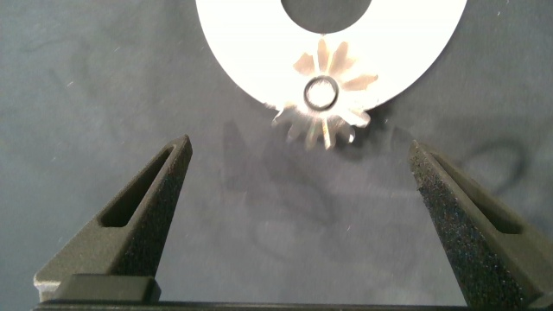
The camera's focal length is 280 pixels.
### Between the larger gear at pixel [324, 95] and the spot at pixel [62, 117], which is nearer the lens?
The larger gear at pixel [324, 95]

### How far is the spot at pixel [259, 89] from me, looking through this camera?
~16.5 cm

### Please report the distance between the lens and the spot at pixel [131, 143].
~19.2 cm

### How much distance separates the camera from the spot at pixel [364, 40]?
~15.1 cm

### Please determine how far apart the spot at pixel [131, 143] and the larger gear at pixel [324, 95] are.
~13.8 cm

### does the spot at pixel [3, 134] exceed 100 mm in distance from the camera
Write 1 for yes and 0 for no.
1

